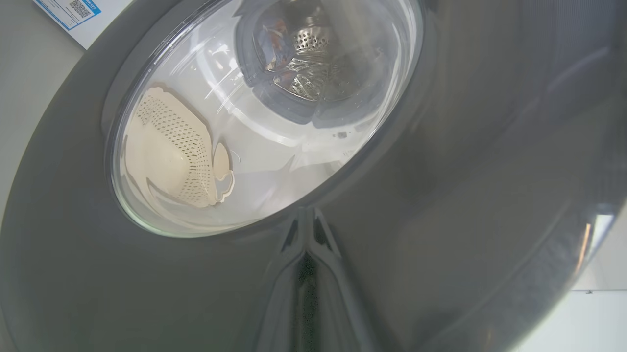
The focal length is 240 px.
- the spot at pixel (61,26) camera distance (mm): 423
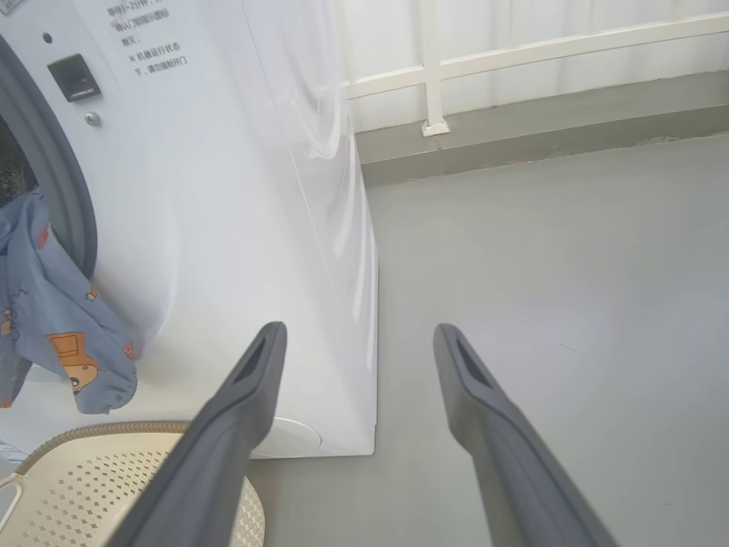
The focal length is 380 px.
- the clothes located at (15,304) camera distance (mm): 254
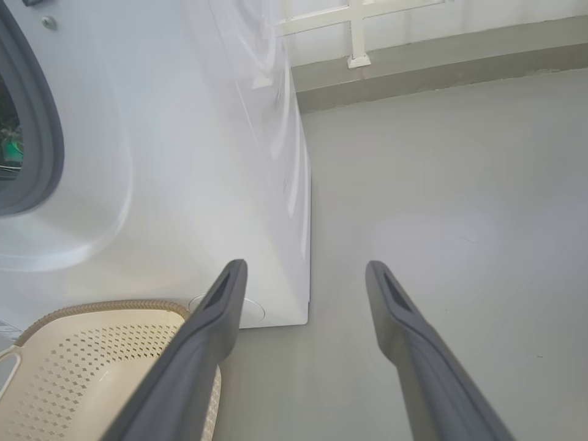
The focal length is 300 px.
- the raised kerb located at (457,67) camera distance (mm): 793
